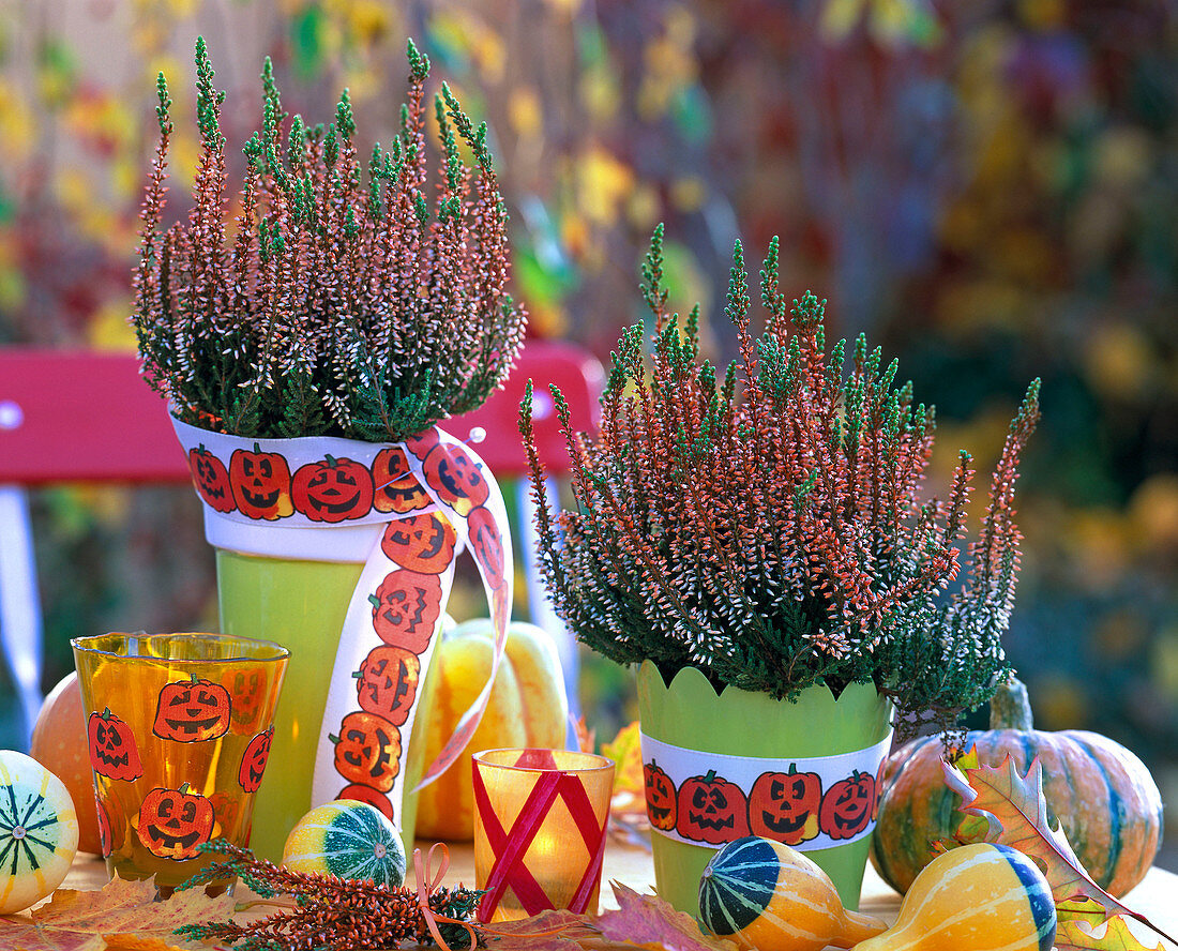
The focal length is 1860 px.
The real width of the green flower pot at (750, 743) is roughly 11.4 cm.
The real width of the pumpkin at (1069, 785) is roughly 14.4 cm.
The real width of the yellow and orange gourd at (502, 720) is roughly 8.2 cm.
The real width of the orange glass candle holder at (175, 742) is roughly 8.5 cm.
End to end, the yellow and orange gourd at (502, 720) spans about 13.8 cm.
